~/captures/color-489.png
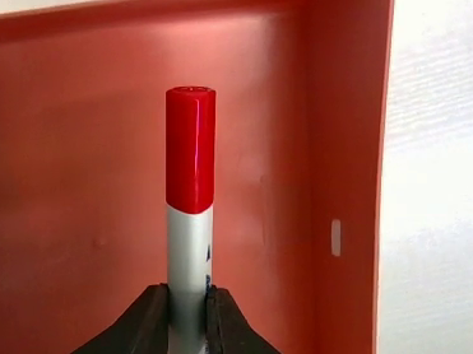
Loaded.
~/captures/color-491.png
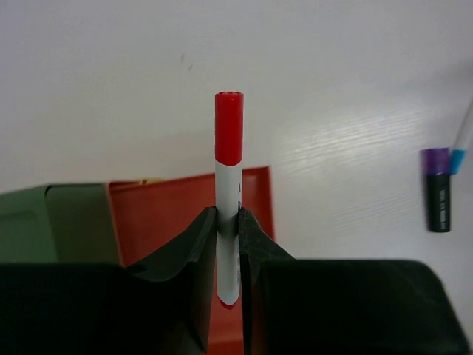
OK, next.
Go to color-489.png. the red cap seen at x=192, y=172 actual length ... 3 centimeters
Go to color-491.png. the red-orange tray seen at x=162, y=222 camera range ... 31 centimeters
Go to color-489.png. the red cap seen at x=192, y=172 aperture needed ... 1 centimeter
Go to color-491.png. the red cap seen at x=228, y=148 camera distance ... 13 centimeters
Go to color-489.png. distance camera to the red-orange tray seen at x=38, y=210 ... 21 centimeters
